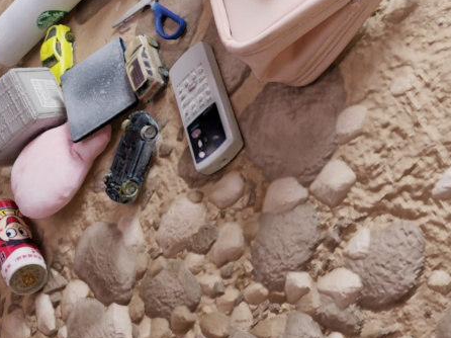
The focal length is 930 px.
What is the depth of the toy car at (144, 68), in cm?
107.5
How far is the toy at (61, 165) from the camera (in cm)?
113.8
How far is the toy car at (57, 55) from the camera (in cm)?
124.8
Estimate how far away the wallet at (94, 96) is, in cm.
112.1
